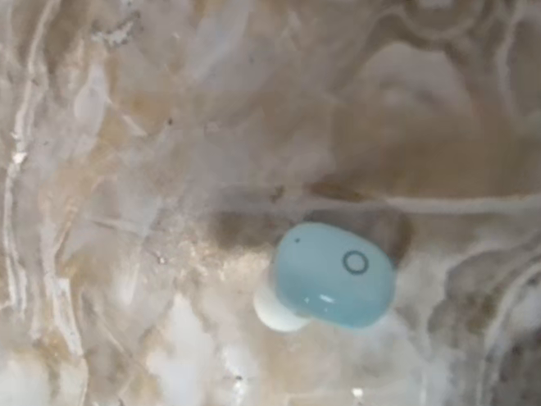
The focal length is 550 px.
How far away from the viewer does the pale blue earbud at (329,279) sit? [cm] Somewhere near 9.4 cm.
